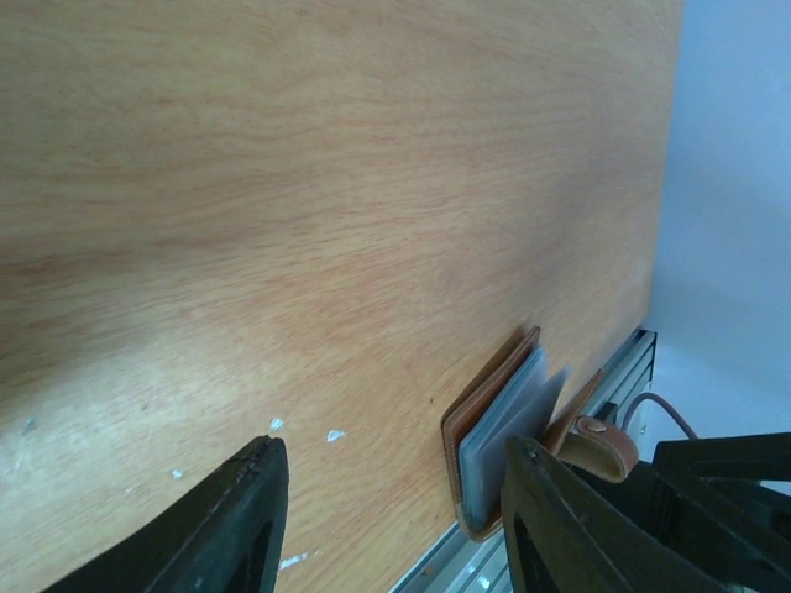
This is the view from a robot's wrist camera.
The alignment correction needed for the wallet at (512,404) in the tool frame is 6 cm right and 10 cm down.
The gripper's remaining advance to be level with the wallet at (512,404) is 14 cm.
